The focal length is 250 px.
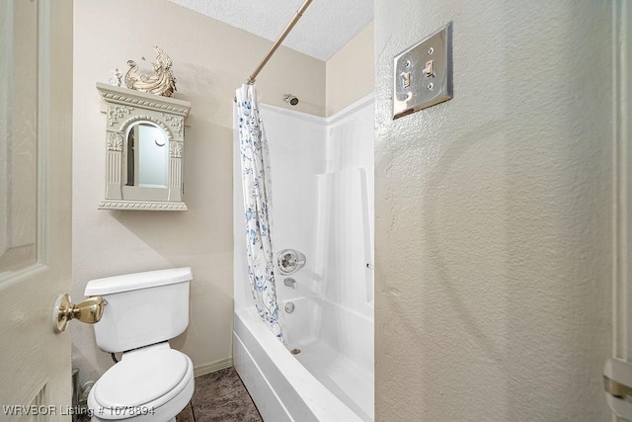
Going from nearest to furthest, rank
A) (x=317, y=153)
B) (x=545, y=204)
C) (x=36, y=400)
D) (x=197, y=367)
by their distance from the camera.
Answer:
(x=545, y=204) < (x=36, y=400) < (x=197, y=367) < (x=317, y=153)

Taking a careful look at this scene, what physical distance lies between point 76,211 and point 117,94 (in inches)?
26.2

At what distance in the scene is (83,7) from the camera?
1.38 meters

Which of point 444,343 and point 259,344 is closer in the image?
point 444,343

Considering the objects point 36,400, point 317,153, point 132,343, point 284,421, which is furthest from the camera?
point 317,153

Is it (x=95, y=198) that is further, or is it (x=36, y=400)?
(x=95, y=198)

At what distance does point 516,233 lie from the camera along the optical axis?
35 centimetres

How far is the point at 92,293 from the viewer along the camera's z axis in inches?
48.3

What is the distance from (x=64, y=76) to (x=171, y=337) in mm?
1351

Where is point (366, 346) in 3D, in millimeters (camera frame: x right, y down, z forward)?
(333, 887, 1639)

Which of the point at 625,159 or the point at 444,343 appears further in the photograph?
the point at 444,343

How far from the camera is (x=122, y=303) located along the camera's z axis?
1.29 metres

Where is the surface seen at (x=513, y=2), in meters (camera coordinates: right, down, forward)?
(0.29, -0.30, 0.36)

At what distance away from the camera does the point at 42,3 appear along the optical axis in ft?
1.46

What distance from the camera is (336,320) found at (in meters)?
1.89

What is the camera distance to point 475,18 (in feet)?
1.32

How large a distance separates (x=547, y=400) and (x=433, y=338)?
157 millimetres

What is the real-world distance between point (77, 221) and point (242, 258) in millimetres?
914

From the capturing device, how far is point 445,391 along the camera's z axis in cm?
44

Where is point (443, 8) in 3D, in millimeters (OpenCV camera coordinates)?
(227, -360, 444)

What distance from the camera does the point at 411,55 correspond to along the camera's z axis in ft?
1.60

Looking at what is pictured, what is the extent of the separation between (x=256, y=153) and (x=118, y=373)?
124 cm

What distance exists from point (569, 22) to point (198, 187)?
173 centimetres
